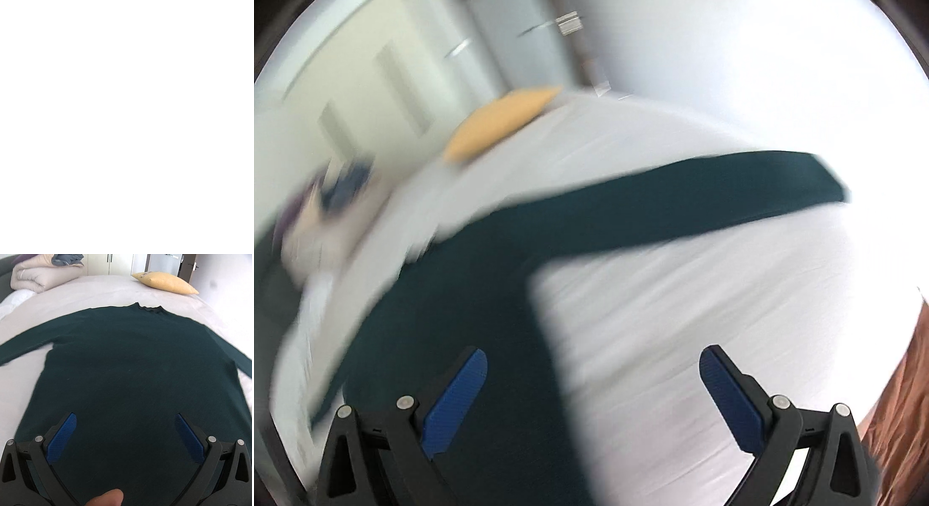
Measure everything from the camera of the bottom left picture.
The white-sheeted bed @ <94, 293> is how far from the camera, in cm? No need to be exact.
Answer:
53 cm
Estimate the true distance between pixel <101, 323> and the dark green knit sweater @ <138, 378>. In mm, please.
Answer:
191 mm
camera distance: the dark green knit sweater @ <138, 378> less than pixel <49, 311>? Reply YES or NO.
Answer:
YES
